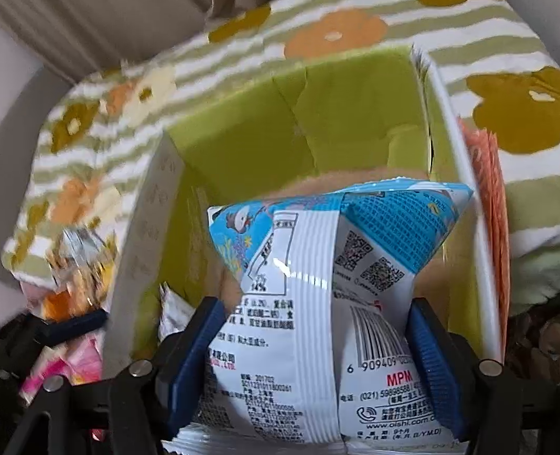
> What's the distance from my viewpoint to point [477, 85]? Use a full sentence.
Point [477, 85] sits 0.445 metres from the camera.
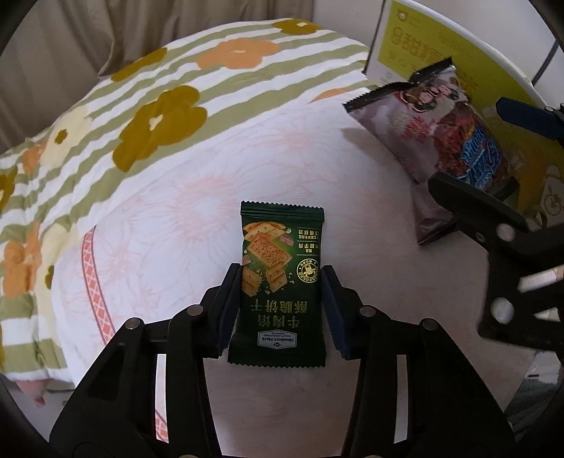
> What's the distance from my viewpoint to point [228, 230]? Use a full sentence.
Point [228, 230] sits 0.140 metres from the camera.
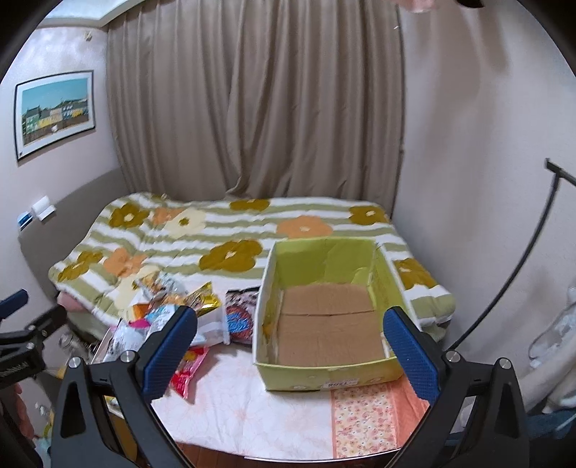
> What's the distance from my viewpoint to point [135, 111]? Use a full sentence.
Point [135, 111] sits 1.177 metres from the camera.
